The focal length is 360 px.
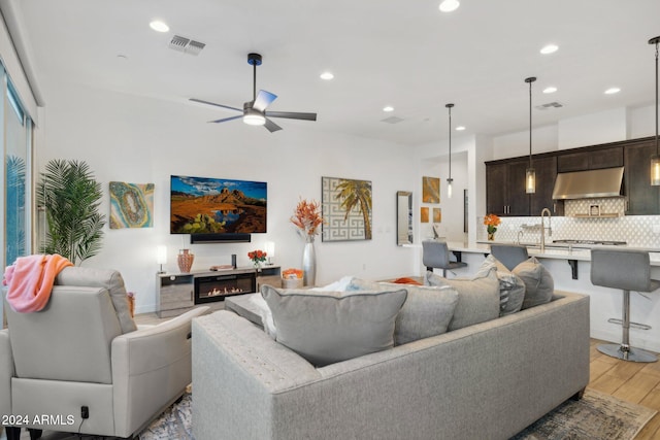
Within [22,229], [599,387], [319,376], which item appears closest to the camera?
[319,376]

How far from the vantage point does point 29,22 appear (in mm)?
3051

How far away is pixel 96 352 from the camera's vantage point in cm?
184

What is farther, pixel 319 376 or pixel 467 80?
pixel 467 80

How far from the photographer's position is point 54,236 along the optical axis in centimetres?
398

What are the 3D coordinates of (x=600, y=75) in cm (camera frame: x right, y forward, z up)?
(314, 416, 168)

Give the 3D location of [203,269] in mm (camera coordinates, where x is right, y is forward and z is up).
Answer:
(-1842, 5223, -722)

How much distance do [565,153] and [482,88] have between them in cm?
235

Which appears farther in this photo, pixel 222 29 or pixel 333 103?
pixel 333 103

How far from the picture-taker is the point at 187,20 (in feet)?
9.84

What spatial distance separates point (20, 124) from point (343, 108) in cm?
381

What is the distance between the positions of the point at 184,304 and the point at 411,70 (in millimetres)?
4095

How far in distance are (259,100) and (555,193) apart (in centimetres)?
503

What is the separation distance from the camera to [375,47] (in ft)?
11.5

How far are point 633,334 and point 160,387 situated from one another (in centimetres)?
428

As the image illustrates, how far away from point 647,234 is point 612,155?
126cm

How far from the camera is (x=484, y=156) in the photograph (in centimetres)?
700

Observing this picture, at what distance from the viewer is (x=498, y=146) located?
7.11 m

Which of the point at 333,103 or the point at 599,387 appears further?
the point at 333,103

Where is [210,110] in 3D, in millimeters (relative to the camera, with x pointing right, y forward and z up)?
(-1780, 5352, 1634)

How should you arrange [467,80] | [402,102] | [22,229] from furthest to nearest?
[402,102], [467,80], [22,229]

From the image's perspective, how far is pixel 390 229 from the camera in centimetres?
761

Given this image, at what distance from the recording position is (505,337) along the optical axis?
1.80 m
